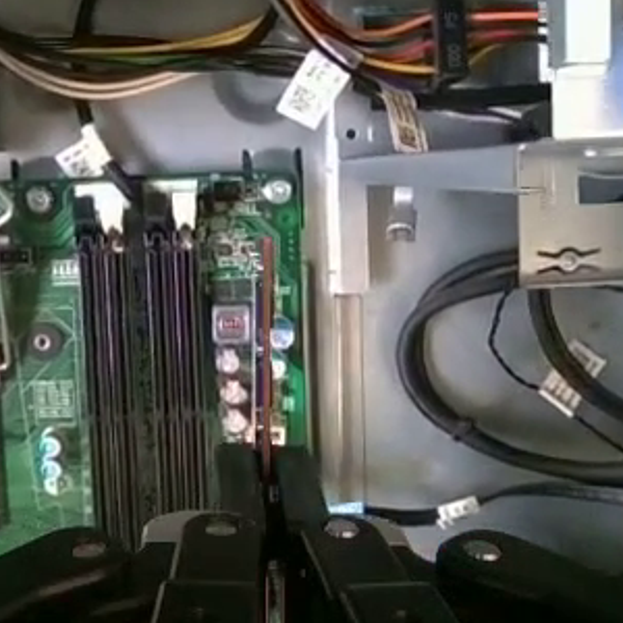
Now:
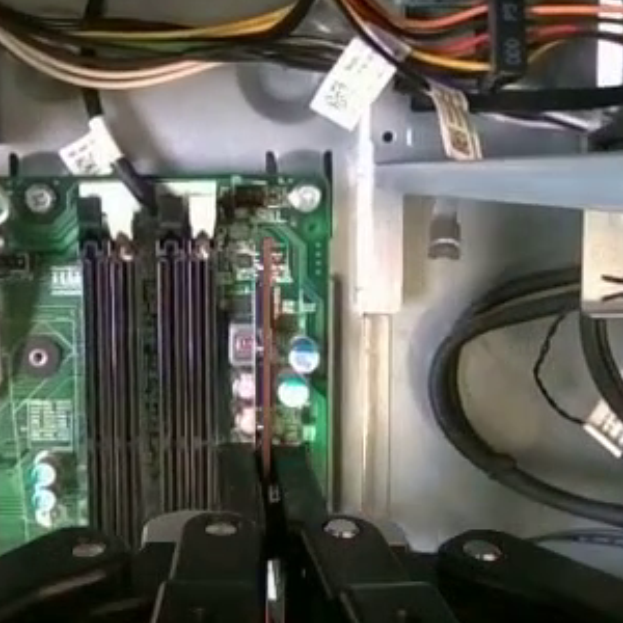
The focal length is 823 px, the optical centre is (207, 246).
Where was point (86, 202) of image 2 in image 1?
[80, 201]
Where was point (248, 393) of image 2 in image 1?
[231, 369]
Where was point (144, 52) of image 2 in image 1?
[128, 65]
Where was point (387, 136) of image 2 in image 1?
[350, 133]
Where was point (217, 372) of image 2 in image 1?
[203, 351]
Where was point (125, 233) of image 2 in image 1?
[116, 228]
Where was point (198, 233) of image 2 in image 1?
[181, 226]
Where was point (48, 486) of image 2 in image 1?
[54, 458]
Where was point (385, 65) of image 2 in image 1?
[340, 71]
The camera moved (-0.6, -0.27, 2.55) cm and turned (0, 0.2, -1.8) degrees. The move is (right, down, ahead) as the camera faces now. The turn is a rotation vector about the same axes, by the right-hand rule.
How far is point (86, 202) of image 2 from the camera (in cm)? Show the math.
Match in image 1: (80, 201)
Lens distortion: small
Corrected for the turn = (80, 201) rotated by (0, -0.2, 1.8) degrees = (79, 197)
Shift in x = 79 - 86 = -7 px, too small to triangulate
Estimated depth ~ 21.0 cm
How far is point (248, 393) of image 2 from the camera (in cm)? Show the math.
Match in image 1: (231, 369)
Lens distortion: small
Corrected for the turn = (231, 369) rotated by (0, -0.2, 1.8) degrees = (224, 370)
Shift in x = 224 - 248 = -24 px
Pixels from centre = 224 - 207 = 17 px
Depth = (focal length * move right - pixels from centre * move ahead) / shift = (823 * (-0.6) - 17 * 2.55) / (-24) = (-493.8 - 43.35) / (-24) = -537.15 / (-24) = 22.4 cm
